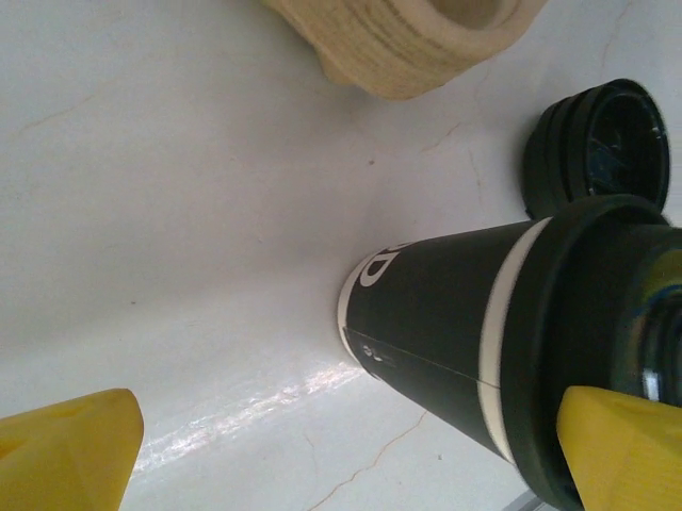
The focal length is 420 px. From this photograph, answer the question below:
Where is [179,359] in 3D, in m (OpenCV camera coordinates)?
(-0.064, 0.041, 0.164)

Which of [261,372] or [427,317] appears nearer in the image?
[427,317]

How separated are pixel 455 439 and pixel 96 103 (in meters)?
0.234

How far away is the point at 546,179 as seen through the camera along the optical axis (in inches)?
9.00

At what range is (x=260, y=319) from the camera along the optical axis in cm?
17.9

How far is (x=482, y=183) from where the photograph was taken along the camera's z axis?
24.1cm

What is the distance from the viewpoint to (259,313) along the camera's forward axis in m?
0.179

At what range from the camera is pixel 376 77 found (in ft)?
0.467

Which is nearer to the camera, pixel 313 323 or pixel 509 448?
pixel 509 448

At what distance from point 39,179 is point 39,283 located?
36mm

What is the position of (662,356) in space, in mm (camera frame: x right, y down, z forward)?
(73, 23, 95)

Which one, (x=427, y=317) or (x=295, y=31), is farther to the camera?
(x=295, y=31)

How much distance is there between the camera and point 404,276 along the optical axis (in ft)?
0.501

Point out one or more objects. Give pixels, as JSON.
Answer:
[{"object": "loose black lid", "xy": [597, 139]}]

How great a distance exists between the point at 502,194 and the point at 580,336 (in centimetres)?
17.0

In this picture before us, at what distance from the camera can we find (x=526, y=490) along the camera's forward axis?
260 mm

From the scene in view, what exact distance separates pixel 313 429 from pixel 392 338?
0.074m

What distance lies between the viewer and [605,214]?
0.108 m
